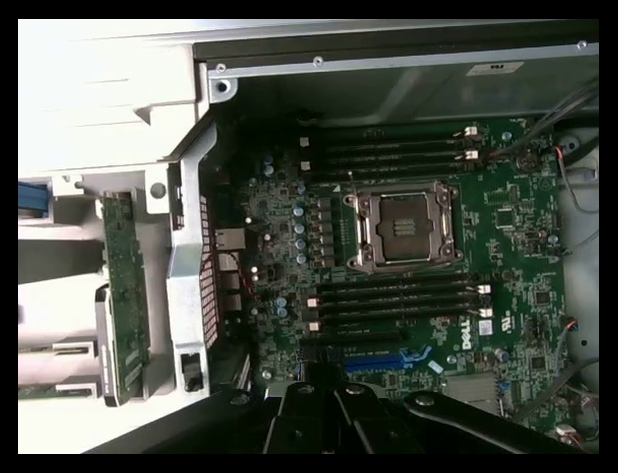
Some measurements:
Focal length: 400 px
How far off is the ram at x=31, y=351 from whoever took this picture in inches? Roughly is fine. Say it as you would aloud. Fourteen inches
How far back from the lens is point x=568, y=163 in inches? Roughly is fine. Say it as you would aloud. Fifteen inches
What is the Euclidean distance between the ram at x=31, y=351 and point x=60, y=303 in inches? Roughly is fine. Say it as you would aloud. Two inches
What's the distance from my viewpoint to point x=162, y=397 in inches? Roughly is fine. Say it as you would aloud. Fourteen inches
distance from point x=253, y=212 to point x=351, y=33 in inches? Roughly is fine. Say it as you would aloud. Seven inches
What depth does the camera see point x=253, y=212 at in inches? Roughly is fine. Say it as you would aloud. Fourteen inches
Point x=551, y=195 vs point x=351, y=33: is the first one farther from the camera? Yes
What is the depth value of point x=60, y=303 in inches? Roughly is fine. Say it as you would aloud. Fourteen inches
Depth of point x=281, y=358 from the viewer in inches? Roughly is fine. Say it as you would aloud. Fourteen inches
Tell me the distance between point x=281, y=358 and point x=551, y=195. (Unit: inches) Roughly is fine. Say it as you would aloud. Eleven inches
